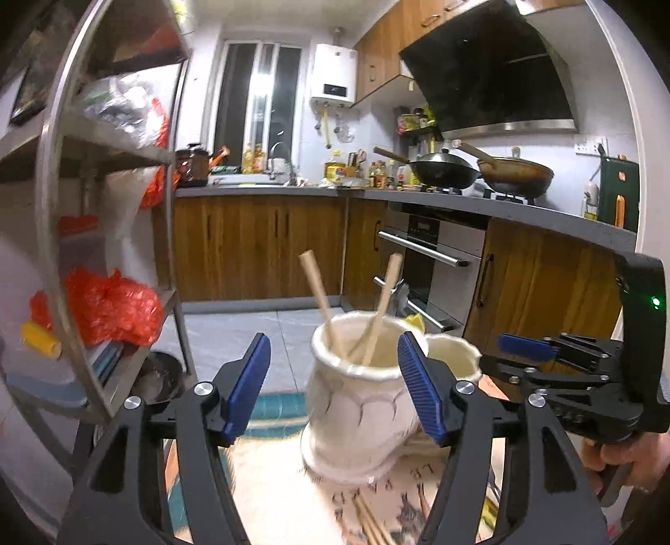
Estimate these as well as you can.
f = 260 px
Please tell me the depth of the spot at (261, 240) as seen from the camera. 1.49 metres.
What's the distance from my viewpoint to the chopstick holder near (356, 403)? 0.15 metres.
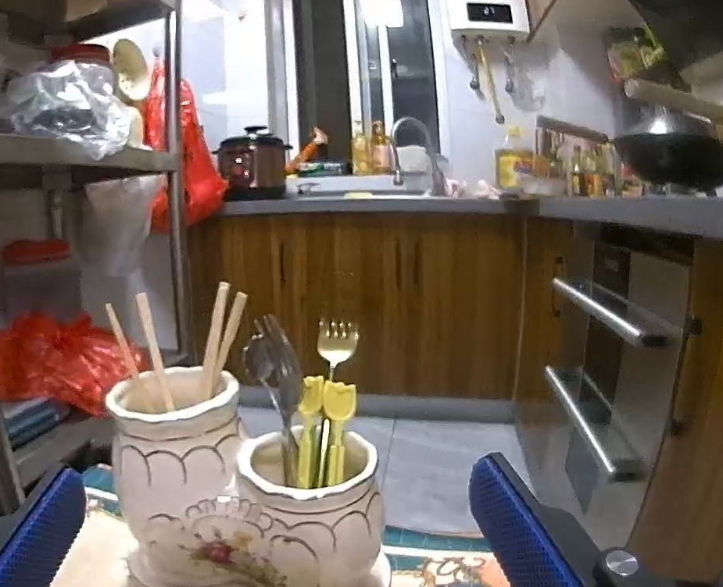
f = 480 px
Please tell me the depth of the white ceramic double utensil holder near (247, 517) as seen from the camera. 0.24 metres.
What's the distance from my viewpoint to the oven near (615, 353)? 0.76 metres.
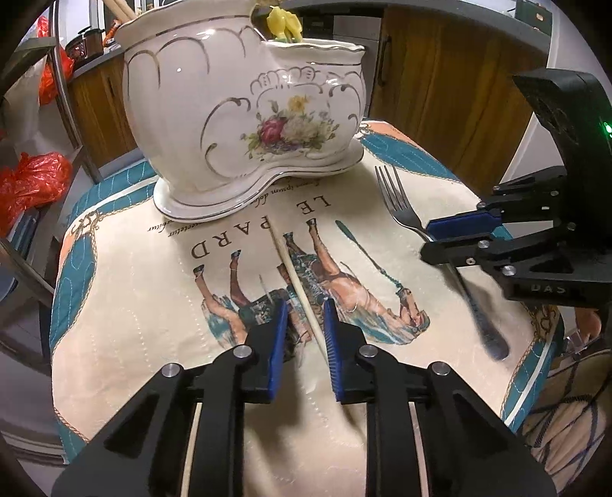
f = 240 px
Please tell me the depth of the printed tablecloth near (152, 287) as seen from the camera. 0.13 metres.
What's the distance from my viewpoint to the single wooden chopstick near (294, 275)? 0.14 metres.
